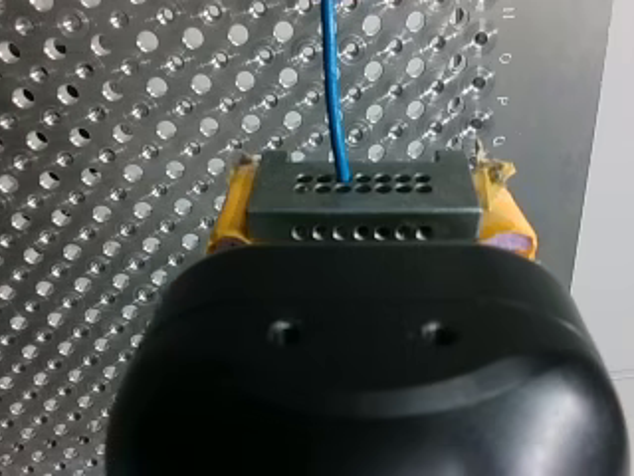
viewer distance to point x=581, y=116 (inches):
11.6
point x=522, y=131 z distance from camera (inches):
11.7
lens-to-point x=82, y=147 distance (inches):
11.3
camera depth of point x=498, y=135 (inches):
11.7
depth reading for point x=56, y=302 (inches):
12.8
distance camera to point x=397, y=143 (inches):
11.6
